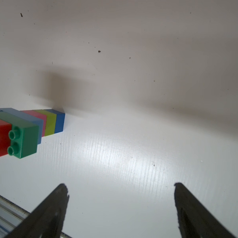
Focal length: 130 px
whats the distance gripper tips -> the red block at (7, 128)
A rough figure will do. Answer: It's 13 centimeters.
